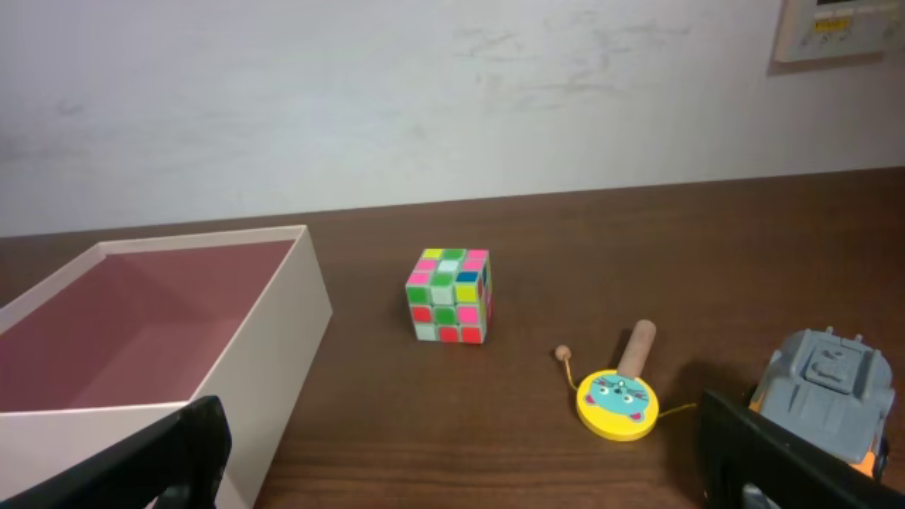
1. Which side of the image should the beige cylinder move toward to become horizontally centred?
left
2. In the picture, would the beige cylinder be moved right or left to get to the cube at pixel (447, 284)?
left
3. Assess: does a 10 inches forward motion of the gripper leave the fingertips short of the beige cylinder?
no
